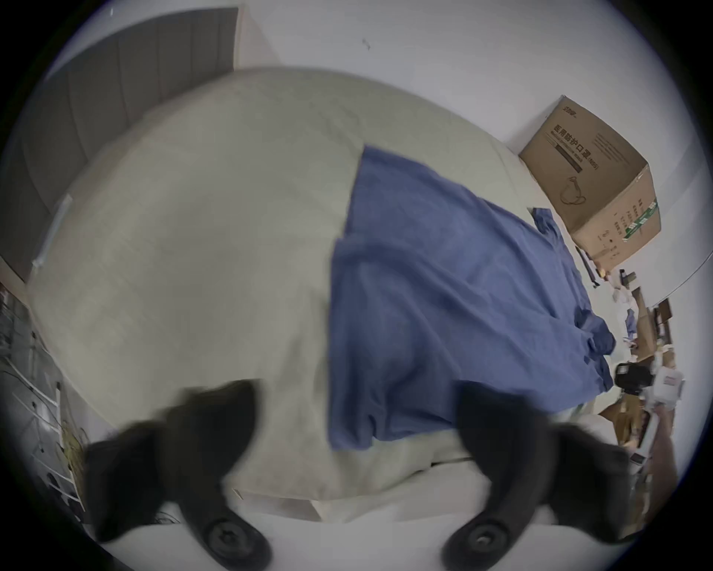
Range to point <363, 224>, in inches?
~8.5 inches
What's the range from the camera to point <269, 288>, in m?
~0.165 meters
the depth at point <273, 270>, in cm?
~17.3 centimeters
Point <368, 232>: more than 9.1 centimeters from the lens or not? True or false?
true
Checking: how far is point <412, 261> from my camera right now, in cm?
~20.4 centimeters
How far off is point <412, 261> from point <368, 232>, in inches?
~2.1 inches
